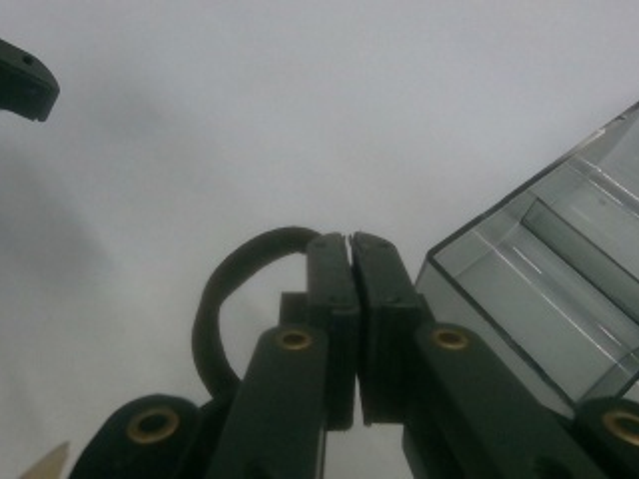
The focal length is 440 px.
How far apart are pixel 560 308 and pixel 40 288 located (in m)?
0.203

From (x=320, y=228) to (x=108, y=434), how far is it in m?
0.138

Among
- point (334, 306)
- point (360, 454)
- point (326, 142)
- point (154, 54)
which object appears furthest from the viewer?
point (154, 54)

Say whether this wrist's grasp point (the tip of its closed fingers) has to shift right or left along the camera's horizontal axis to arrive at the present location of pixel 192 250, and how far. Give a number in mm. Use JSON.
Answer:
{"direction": "left", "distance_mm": 59}

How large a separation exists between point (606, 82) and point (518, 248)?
0.130 meters

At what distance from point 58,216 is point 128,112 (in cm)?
6.7

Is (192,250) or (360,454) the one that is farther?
(192,250)

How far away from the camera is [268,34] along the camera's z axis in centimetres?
25.4

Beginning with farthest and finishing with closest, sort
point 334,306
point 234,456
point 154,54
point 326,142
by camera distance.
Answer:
point 154,54
point 326,142
point 334,306
point 234,456

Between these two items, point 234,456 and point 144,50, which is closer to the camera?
point 234,456

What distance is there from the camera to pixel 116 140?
212 millimetres

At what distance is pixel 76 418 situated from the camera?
0.147 meters

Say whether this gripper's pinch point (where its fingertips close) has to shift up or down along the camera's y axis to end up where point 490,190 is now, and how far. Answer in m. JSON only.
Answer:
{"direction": "up", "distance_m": 0.029}

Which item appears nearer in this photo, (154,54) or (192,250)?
(192,250)

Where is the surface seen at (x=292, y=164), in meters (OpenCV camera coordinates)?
(-0.013, -0.035, 0.204)

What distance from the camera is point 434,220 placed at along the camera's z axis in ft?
0.619

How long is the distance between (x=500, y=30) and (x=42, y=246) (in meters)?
0.269

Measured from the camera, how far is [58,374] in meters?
0.154

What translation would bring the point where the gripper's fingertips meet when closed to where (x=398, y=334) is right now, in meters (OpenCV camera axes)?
(0.007, 0.010, -0.039)

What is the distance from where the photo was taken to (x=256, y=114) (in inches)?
8.70

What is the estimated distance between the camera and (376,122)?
219 mm

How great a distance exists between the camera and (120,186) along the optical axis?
0.197 meters

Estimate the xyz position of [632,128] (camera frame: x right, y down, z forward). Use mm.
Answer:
(126, -45, 177)

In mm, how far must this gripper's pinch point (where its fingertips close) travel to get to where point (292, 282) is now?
63

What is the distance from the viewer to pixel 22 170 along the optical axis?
0.662 feet

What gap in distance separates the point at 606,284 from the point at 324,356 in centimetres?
14.3

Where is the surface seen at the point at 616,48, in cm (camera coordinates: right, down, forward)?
(16.9, -10.9, 25.0)
